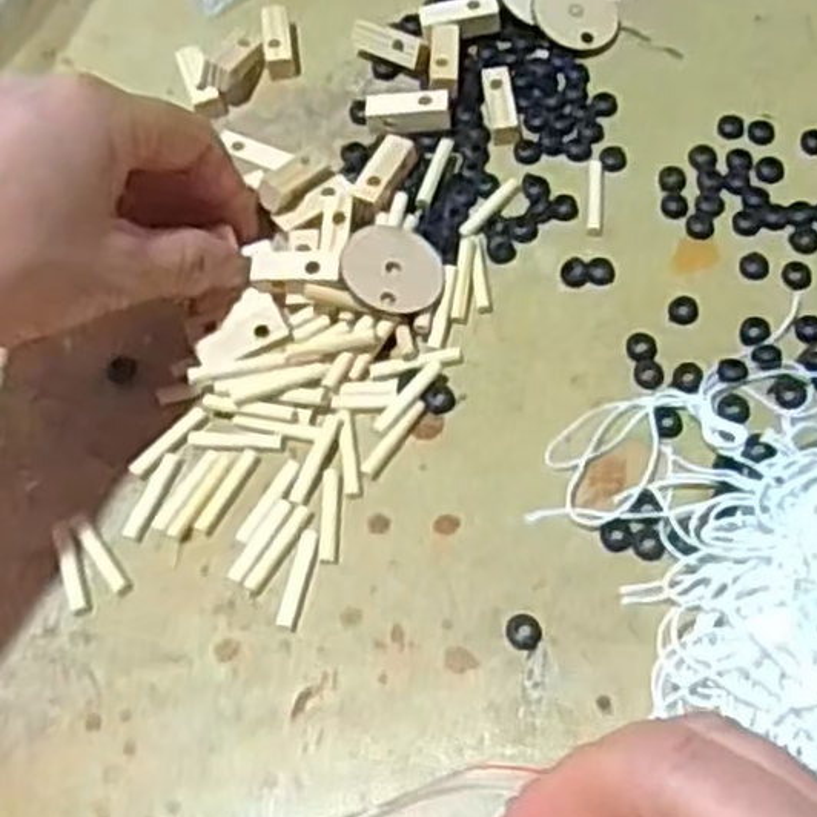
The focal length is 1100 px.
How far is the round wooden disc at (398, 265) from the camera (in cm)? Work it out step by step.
Edge pixels: (339, 269), (444, 269)
Real size ~ 3.5 cm
Size in the image = 444 - 339 = 105 px
Depth = focal length * real size / size in the image = 1100 * 3.5 / 105 = 36.7 cm
